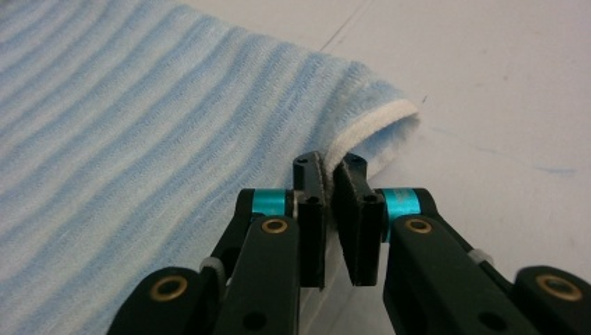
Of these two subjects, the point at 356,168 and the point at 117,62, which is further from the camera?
the point at 117,62

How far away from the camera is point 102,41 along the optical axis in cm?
18.0

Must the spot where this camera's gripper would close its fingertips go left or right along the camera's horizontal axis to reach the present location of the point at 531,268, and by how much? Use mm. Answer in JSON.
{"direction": "right", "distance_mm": 35}

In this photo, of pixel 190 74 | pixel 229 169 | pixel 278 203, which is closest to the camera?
pixel 278 203

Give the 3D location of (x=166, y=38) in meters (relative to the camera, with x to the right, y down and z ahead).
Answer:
(-0.073, -0.073, 0.170)

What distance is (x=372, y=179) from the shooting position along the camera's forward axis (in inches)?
4.12

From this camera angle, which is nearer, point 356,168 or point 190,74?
point 356,168

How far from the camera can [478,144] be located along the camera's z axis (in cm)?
12.4

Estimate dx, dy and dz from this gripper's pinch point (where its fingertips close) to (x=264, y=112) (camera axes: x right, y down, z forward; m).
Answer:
(-0.021, -0.028, 0.008)

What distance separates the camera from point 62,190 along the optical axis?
12.8cm

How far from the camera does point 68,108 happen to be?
155 millimetres

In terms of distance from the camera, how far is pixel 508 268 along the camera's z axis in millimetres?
101

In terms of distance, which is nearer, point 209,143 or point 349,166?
point 349,166

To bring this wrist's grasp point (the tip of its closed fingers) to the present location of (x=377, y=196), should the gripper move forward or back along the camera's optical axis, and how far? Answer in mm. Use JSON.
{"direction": "back", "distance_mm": 37}

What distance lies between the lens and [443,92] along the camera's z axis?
0.457 ft

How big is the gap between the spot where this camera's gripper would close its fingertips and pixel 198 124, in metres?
0.057

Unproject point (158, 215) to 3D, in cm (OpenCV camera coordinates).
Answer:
(-4.6, 1.6, 10.1)

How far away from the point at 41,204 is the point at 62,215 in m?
0.013

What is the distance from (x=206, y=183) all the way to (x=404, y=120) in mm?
73

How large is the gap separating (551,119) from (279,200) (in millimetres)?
125

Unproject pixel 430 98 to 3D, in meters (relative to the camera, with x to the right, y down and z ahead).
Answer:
(0.062, -0.031, 0.138)

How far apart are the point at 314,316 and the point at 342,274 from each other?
19mm

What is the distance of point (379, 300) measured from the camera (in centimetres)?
10.0

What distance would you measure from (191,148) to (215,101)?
0.091 feet

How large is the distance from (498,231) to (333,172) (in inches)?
2.55

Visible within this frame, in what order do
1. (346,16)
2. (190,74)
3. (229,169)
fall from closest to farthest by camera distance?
(229,169)
(190,74)
(346,16)

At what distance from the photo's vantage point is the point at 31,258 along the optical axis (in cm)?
11.5
